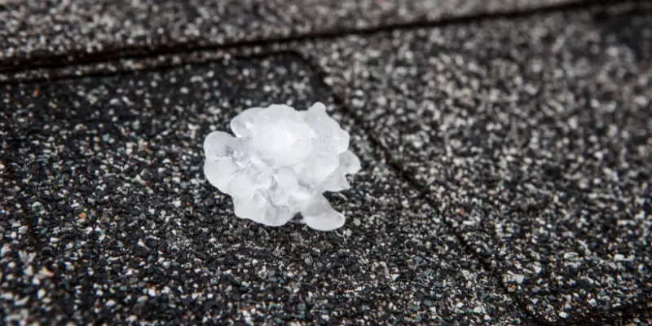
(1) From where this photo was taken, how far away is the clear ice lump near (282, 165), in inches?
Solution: 8.9 in or so.
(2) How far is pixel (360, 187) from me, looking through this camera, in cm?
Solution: Close to 24.4 cm.
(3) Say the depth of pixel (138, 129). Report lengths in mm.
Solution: Roughly 246 mm.
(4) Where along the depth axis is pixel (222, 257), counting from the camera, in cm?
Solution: Close to 22.0 cm.
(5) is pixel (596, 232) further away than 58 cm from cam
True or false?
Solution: False.
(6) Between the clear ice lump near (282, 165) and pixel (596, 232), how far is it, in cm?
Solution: About 8.7 cm.
